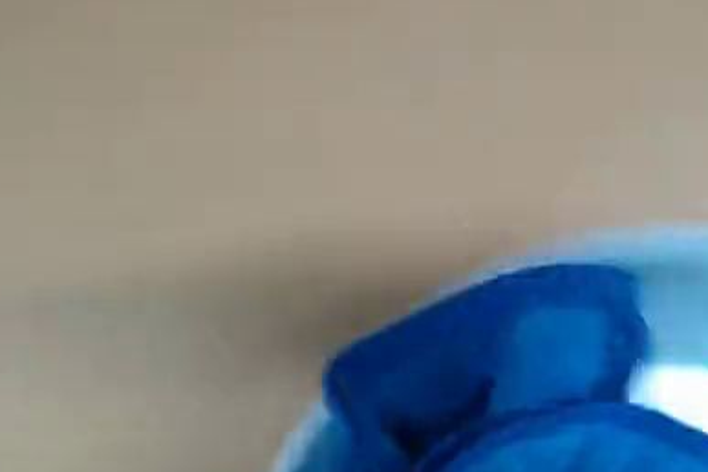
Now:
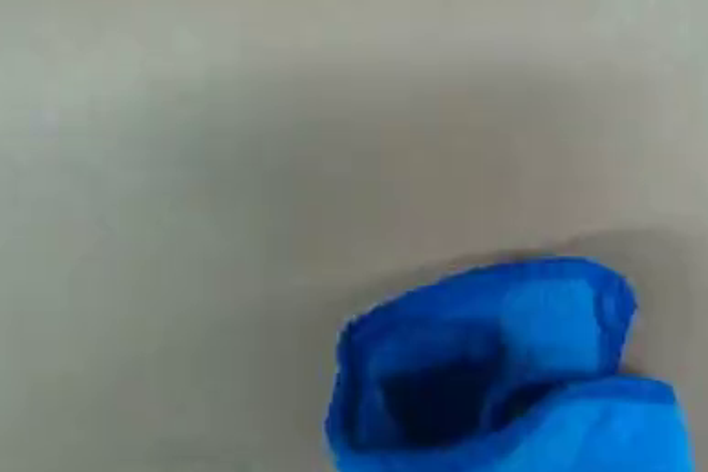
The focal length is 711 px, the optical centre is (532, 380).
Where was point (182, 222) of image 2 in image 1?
out of view
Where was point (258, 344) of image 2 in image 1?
out of view
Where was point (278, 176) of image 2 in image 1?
out of view
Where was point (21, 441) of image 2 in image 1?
out of view
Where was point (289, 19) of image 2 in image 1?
out of view
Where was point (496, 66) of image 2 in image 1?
out of view
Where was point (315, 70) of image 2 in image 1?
out of view
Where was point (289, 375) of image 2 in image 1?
out of view
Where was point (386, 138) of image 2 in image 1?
out of view
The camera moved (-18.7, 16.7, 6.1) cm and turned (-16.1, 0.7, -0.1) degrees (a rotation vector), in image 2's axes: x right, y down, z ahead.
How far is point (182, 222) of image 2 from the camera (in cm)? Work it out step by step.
In image 1: out of view, so can't triangulate
Depth ≈ 18.5 cm
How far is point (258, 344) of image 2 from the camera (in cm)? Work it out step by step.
In image 1: out of view, so can't triangulate
Depth ≈ 19.8 cm
